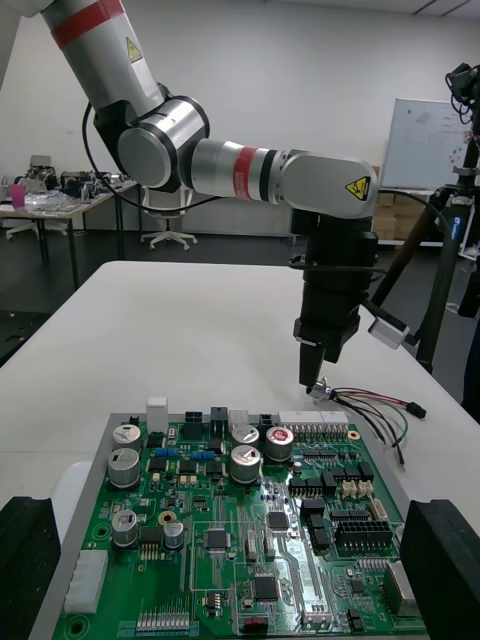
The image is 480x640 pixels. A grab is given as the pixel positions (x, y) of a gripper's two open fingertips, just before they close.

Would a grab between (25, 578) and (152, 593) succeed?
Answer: Yes

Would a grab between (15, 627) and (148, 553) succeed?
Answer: No

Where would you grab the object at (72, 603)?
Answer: [[49, 584], [128, 587]]

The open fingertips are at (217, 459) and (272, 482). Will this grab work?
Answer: Yes

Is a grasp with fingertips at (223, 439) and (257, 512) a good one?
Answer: Yes

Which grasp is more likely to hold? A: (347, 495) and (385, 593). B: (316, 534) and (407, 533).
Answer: B

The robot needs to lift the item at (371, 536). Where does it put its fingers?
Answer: [[307, 540], [416, 531]]

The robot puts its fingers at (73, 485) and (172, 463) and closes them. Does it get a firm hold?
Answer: Yes

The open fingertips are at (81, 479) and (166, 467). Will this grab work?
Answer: Yes

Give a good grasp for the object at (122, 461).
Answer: [[89, 481], [159, 468]]

